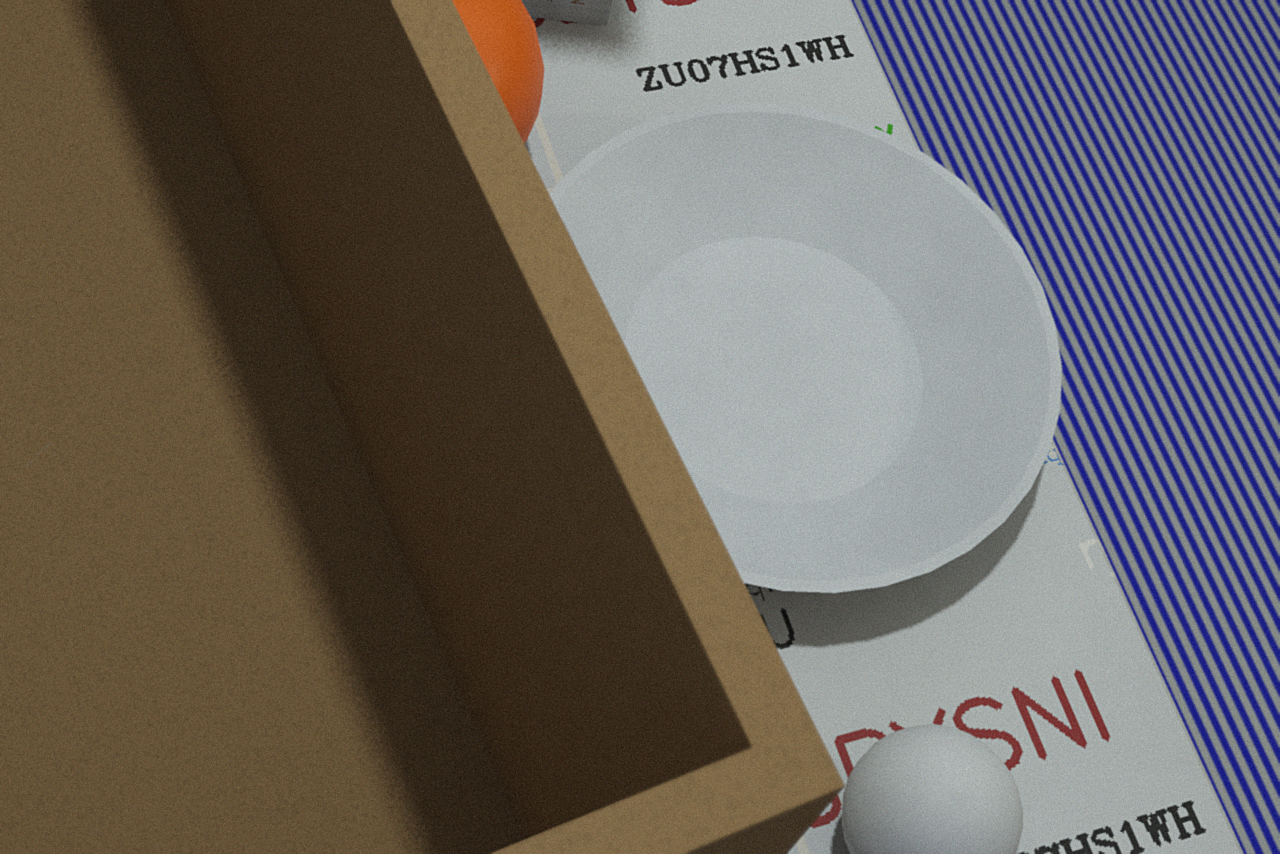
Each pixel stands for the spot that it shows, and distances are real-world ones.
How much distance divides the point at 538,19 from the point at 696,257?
89mm

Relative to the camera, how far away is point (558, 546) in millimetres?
324

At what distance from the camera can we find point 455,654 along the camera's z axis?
0.430 m

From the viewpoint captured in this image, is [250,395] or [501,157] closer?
[501,157]

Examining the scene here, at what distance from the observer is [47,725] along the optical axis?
419mm

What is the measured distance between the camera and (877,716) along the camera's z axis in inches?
17.90

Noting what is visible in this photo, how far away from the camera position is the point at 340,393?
45.9 centimetres

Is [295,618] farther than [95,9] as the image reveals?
No

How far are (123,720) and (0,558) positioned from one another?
4.9 cm

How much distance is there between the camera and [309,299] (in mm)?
458

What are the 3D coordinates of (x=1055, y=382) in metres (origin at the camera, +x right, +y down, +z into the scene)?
(0.105, -0.011, 0.481)

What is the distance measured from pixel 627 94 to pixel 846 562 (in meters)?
0.155

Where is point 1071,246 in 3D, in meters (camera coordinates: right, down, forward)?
(0.387, -0.162, 1.715)

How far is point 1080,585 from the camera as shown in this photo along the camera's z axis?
480 millimetres

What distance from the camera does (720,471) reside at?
1.555ft

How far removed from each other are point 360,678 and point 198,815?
0.047m

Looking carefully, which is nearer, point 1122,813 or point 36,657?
point 36,657
